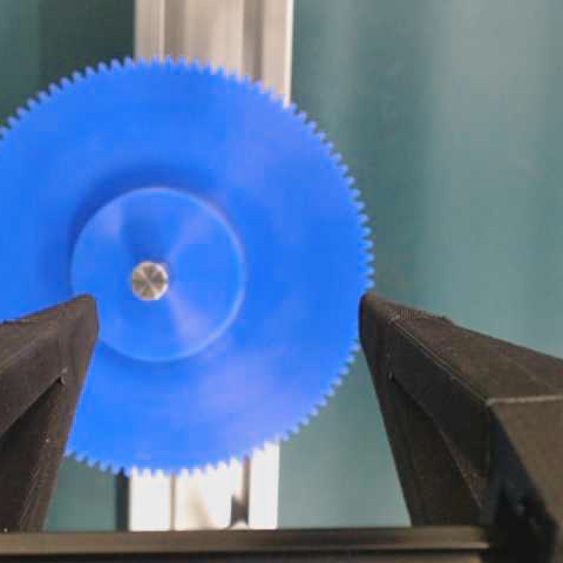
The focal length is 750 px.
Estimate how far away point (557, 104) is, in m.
0.31
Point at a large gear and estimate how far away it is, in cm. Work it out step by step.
Location: (158, 188)
Opposite edges: (29, 103), (307, 418)
Apparent size = sqrt((307 - 29)**2 + (418 - 103)**2) = 420 px
True size ~ 14.9 cm
Distance = focal length * true size / apparent size = 750 * 14.9 / 420 = 26.6 cm
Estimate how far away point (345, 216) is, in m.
0.26
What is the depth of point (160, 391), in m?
0.27
